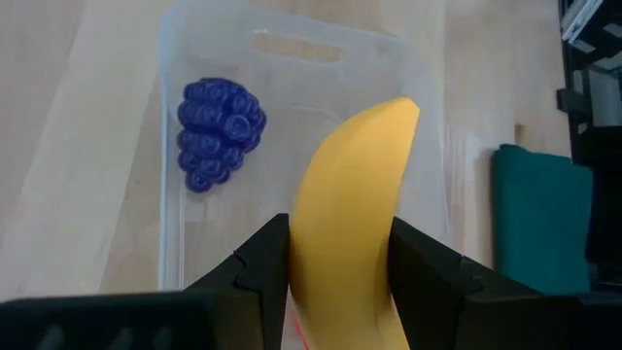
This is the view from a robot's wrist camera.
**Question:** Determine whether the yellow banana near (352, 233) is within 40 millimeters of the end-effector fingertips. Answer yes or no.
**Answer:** yes

